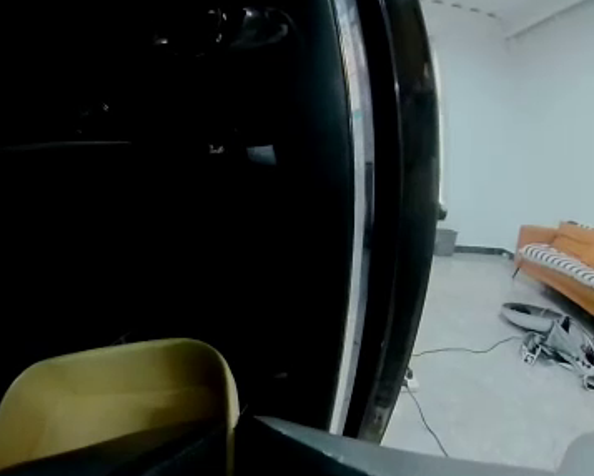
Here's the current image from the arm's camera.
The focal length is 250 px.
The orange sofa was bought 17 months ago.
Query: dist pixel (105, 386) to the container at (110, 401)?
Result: 0.011 meters
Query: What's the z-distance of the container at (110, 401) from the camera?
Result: 0.110 meters
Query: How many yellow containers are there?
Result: Just one
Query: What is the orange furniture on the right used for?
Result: Sitting on
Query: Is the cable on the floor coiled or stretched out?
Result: Stretched out
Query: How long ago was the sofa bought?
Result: The sofa was bought 17 months ago.
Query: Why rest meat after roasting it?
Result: Resting helps the meat keep its juices when it is cut.
